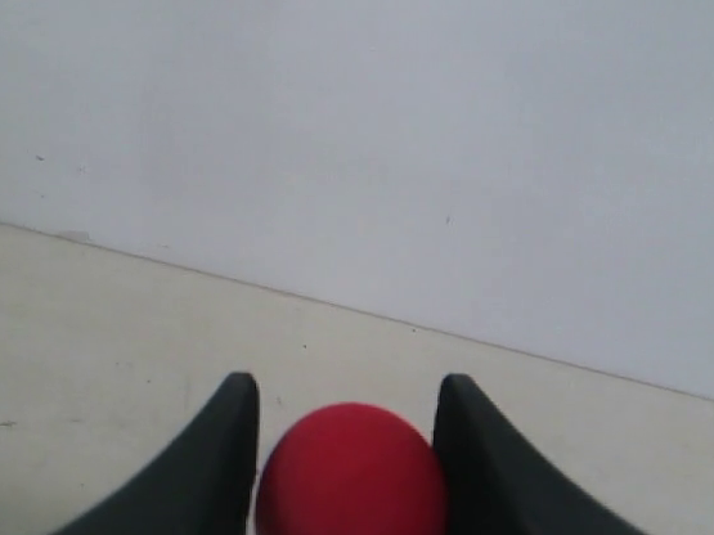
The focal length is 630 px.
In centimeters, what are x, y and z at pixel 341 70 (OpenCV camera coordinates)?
(-0.7, -8.9, 28.3)

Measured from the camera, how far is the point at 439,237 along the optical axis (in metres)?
0.345

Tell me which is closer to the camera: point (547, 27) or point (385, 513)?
point (385, 513)

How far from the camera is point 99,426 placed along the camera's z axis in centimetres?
33.1

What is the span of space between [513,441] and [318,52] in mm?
224

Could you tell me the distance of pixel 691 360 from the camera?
1.279 feet

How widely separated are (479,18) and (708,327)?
22.9 cm

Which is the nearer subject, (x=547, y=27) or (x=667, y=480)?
(x=547, y=27)

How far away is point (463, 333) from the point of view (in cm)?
40.7

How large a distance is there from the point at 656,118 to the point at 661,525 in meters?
0.229

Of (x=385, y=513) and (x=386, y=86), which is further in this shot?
(x=386, y=86)

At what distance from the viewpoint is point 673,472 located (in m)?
0.383

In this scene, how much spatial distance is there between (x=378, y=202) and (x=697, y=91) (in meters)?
0.152

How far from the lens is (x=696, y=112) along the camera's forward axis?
0.266 m

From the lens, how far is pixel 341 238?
358mm

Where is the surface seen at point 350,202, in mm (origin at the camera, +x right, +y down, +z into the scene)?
(-3, -35, 336)

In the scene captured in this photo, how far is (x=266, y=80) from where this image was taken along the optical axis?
0.964ft
